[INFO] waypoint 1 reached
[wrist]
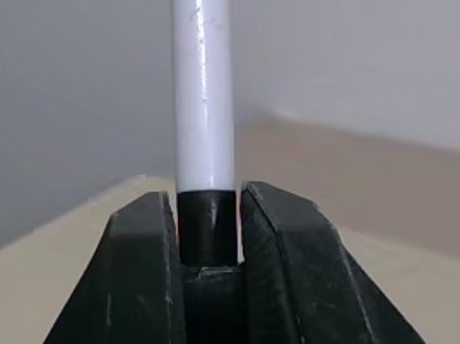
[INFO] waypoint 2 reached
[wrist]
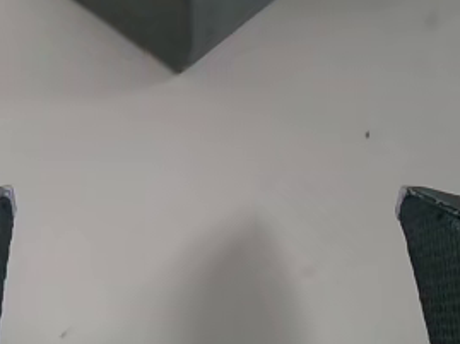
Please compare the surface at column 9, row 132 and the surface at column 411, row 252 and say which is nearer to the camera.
surface at column 411, row 252
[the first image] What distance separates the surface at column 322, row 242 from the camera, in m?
0.078
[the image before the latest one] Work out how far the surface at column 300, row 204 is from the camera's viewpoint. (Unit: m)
0.087
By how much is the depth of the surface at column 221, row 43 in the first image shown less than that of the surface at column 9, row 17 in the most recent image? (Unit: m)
0.055
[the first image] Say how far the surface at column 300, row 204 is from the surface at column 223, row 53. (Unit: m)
0.027
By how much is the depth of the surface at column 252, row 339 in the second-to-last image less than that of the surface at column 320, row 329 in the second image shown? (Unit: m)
0.048
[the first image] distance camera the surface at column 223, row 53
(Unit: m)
0.099
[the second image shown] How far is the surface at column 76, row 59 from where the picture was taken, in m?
0.150
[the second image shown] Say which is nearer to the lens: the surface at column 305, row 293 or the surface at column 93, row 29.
surface at column 305, row 293
